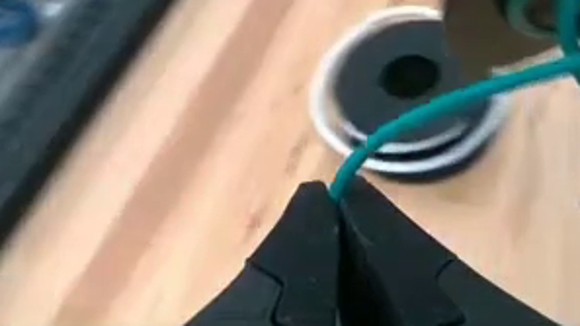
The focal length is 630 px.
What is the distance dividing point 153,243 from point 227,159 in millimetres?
54

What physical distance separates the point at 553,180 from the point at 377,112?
7.7 centimetres

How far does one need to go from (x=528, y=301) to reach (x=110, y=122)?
23.4cm

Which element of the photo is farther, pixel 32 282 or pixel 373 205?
pixel 32 282

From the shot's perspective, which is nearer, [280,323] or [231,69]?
[280,323]

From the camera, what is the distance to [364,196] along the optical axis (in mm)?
98

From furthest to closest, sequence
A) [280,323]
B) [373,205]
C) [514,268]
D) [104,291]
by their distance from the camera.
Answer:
[104,291] → [514,268] → [373,205] → [280,323]

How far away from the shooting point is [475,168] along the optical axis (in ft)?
0.91

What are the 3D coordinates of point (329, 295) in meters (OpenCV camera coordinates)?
(0.004, 0.014, 0.068)

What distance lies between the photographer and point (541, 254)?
0.814 feet

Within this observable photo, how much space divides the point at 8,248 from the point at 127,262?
0.234 feet

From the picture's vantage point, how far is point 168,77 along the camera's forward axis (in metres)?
0.36

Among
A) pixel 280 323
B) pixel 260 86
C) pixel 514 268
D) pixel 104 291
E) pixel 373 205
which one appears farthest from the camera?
pixel 260 86

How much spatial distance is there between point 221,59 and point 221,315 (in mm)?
307

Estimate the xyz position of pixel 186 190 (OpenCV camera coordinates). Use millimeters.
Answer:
(-51, 13, 314)

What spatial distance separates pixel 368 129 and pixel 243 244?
0.08 metres

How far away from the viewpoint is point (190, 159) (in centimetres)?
32.4

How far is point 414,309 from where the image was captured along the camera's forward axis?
6.5cm

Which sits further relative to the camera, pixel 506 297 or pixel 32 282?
pixel 32 282

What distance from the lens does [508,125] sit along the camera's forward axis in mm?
283

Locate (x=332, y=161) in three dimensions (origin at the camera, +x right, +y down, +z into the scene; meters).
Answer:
(0.020, -0.001, 0.299)

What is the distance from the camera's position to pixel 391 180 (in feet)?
0.93

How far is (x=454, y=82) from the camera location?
0.26m
